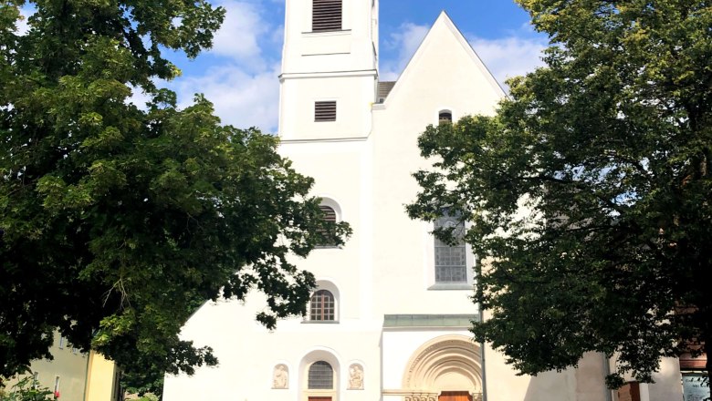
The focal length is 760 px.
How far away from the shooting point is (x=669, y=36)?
12.1 meters

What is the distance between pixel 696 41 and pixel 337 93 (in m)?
20.4

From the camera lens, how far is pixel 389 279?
27.6m

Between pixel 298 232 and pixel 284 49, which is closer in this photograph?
pixel 298 232

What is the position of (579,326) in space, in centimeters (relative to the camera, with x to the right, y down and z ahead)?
(399, 226, 1366)

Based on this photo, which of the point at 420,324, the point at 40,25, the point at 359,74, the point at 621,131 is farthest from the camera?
the point at 359,74

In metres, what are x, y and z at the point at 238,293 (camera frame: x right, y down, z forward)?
(-2.64, 2.08, 17.16)

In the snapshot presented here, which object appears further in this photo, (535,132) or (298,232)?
(298,232)

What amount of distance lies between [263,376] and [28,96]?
16600 millimetres

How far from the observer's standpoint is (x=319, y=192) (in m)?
29.4

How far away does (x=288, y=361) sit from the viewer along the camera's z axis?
27.4m

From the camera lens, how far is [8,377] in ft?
47.5

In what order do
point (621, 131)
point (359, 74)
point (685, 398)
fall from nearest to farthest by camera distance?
1. point (621, 131)
2. point (685, 398)
3. point (359, 74)

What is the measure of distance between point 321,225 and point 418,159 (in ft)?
41.8

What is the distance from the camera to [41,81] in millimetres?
13625

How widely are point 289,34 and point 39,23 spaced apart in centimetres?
1778

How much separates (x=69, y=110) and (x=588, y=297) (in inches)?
355

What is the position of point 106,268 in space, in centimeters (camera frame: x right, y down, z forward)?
(-414, 113, 1266)

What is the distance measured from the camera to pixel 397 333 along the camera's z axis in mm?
26000

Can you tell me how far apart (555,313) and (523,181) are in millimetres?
2645

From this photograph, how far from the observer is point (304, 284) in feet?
56.8

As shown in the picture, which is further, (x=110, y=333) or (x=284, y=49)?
(x=284, y=49)

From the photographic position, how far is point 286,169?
674 inches
